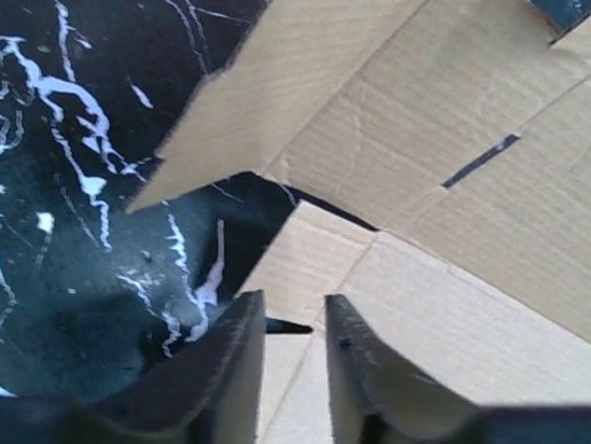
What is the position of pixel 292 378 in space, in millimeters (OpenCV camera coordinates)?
(-1, 60, 218)

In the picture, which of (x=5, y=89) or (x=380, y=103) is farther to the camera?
(x=5, y=89)

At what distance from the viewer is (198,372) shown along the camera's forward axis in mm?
91

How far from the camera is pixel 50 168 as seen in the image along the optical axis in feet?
0.674

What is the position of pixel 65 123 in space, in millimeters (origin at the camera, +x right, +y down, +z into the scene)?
(-83, -36, 209)

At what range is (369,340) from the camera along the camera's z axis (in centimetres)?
10.9

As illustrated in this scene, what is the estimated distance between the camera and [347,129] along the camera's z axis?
16.4 centimetres

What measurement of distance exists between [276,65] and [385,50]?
0.034 metres

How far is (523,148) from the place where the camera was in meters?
0.164

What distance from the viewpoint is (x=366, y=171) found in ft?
0.583

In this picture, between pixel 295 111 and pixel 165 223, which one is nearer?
pixel 295 111

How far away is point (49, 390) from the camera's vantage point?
7.80 inches

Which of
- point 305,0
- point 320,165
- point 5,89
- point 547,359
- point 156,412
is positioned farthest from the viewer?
point 547,359

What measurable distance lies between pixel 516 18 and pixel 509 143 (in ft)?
0.134

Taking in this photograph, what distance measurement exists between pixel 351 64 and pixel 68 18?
0.412 ft

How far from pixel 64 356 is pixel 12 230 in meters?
0.047

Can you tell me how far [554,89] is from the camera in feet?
0.481

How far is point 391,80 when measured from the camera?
149 millimetres

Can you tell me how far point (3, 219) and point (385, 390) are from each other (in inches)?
6.39

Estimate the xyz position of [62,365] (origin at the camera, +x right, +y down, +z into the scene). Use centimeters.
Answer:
(-8.2, 5.0, 20.1)

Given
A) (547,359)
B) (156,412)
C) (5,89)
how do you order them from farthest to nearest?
(547,359) → (5,89) → (156,412)

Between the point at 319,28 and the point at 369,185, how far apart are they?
0.073 metres
